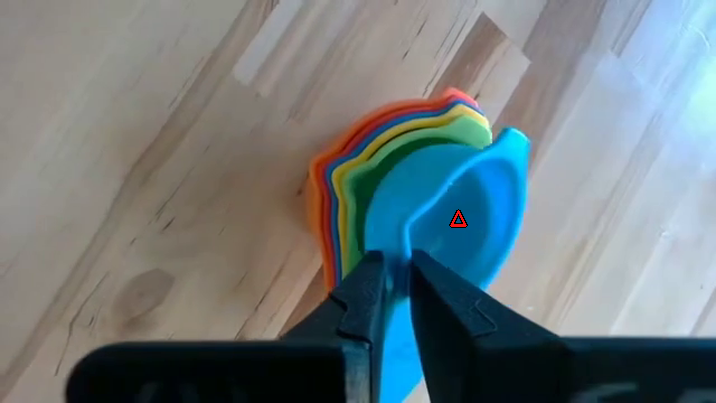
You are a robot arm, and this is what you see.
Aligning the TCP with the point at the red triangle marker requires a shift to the right.
